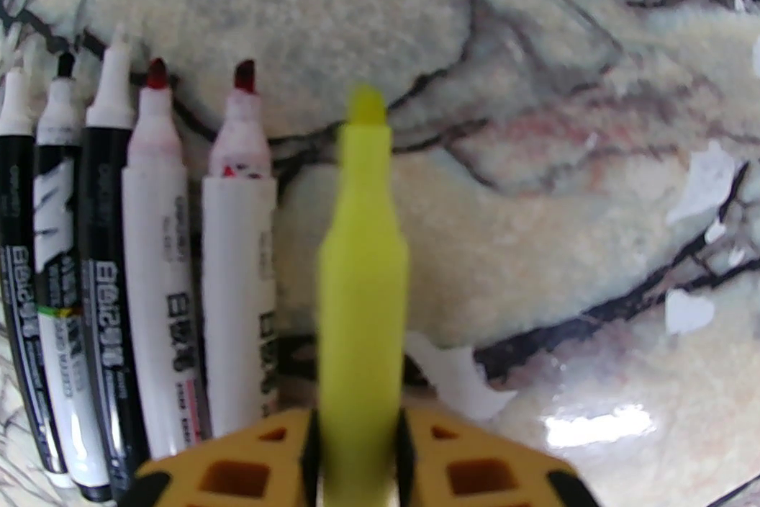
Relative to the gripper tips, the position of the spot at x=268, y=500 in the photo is lower.
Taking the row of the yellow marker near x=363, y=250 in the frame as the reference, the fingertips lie below it.
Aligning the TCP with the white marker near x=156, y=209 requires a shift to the left.
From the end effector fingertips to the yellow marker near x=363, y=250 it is 4 cm.
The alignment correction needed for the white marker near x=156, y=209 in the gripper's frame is 4 cm to the left and 4 cm up.
